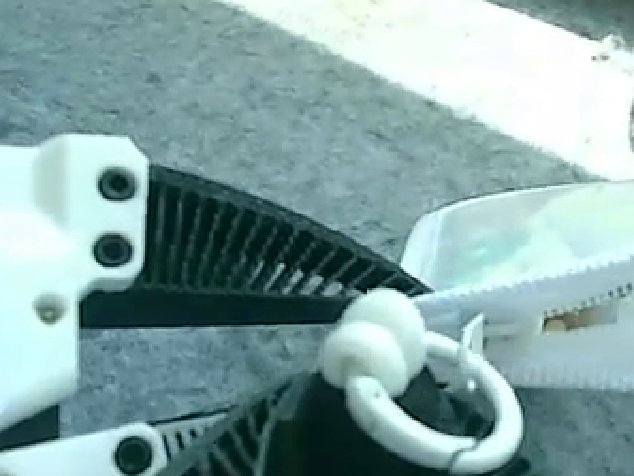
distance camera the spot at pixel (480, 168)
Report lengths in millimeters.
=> 352
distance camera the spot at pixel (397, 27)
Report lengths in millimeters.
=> 416
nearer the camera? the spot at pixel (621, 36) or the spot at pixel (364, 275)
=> spot at pixel (364, 275)
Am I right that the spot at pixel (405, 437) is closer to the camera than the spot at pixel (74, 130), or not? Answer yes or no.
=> yes
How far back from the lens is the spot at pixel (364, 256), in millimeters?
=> 170
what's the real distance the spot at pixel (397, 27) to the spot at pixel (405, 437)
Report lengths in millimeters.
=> 341
